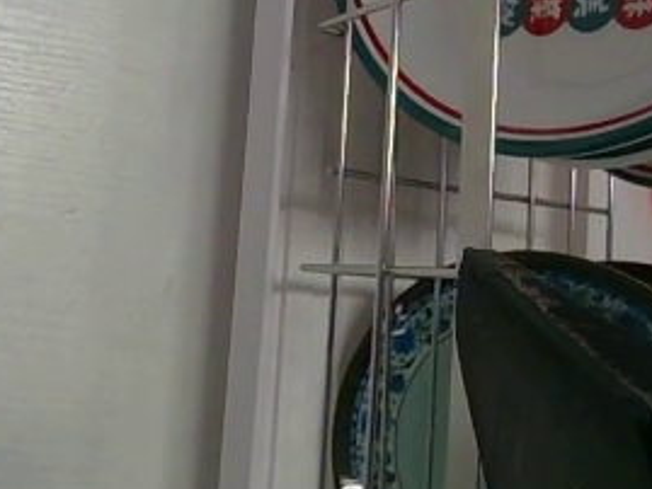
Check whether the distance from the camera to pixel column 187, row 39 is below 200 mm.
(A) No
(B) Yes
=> A
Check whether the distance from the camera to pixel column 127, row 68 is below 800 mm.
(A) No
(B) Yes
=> B
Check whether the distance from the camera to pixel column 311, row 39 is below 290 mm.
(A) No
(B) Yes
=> A
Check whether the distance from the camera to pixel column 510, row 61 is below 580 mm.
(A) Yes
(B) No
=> A
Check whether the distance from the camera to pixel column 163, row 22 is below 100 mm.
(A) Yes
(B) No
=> B
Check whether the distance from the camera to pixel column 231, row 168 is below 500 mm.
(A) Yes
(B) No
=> A
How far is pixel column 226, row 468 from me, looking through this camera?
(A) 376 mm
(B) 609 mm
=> A
